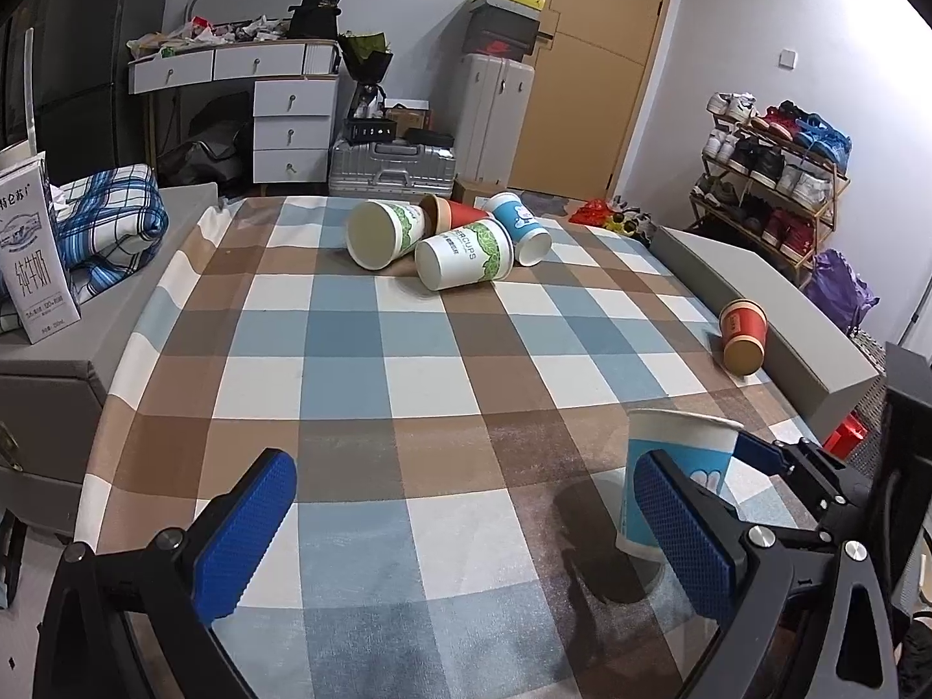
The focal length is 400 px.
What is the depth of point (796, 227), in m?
1.030
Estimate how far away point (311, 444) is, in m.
0.232
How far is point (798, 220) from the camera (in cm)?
103.0
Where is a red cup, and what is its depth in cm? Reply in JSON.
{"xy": [743, 323], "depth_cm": 39.6}
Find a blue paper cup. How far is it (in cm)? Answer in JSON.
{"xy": [531, 238], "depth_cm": 45.8}
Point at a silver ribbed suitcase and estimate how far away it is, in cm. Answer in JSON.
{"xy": [372, 171], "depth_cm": 134.6}
